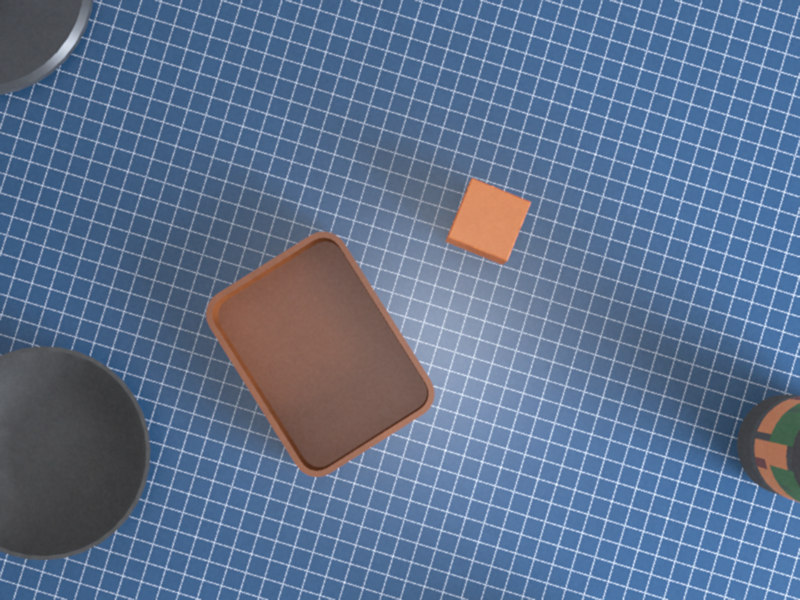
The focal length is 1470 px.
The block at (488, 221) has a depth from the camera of 1070 mm.
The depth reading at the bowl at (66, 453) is 1103 mm.
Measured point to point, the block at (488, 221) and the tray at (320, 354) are 163 mm apart.
